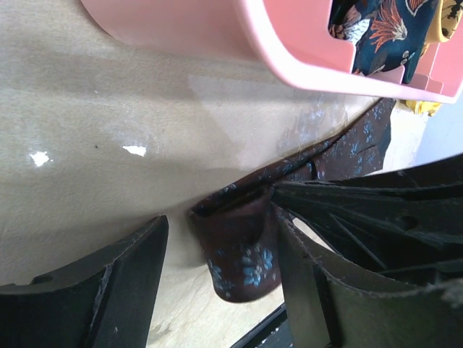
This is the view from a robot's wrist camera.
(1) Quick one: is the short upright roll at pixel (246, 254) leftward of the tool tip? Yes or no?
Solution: no
